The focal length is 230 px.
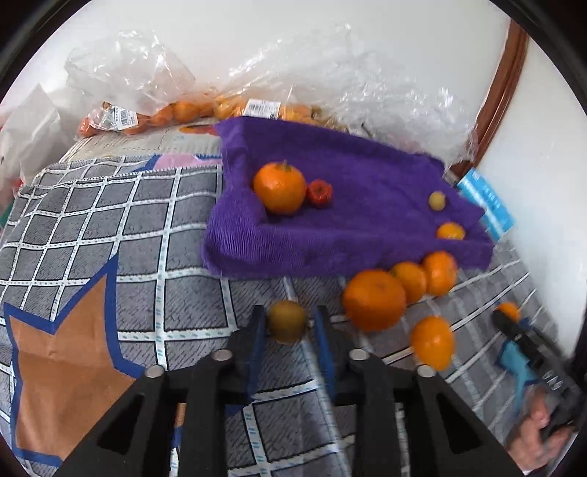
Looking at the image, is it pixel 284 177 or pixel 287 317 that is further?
pixel 284 177

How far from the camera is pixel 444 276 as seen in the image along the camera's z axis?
6.25 inches

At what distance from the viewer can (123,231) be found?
13.8cm

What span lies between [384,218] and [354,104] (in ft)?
0.740

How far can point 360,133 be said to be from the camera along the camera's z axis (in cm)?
32.5

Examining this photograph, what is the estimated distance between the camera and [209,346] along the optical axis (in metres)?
0.108

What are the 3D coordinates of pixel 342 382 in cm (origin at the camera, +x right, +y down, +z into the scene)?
(1.7, 4.2, 6.5)

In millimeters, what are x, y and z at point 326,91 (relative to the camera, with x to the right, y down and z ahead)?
(63, -284, 314)

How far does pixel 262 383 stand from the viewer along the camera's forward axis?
4.04 inches

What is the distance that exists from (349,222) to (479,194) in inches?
14.44

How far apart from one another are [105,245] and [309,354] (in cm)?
16.2

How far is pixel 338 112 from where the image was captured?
0.308 metres

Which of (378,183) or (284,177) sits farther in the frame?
(378,183)

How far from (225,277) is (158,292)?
0.044 m

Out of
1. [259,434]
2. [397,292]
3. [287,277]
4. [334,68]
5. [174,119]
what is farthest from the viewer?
[334,68]

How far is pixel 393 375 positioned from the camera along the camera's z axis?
6.6 cm

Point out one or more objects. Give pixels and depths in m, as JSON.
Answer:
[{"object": "small brownish-yellow fruit", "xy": [287, 323], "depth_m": 0.108}, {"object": "small red fruit", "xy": [319, 193], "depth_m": 0.189}, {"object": "purple towel-lined tray", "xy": [311, 253], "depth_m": 0.138}]

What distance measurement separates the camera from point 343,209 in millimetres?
212
